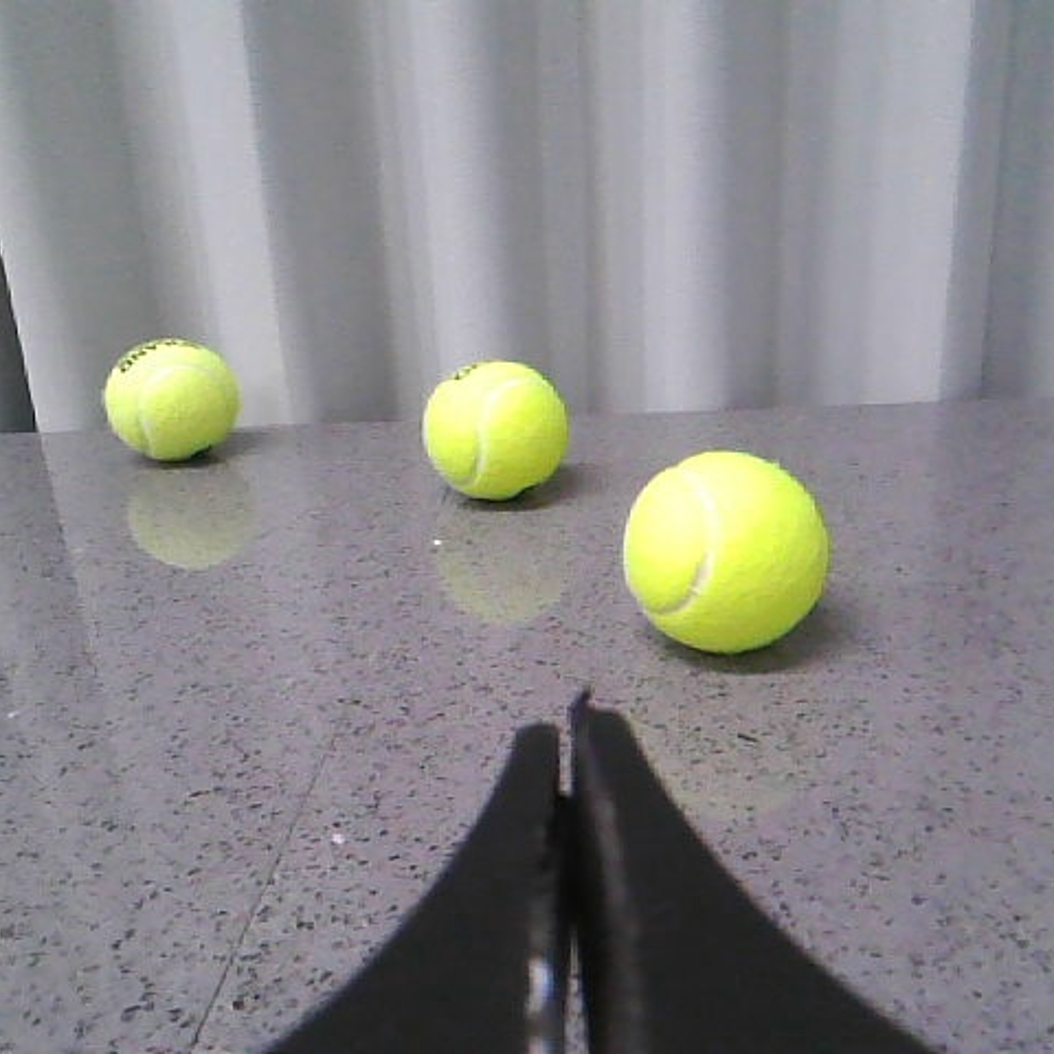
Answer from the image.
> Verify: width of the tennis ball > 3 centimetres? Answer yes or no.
yes
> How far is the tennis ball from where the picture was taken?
Its depth is about 32.8 centimetres.
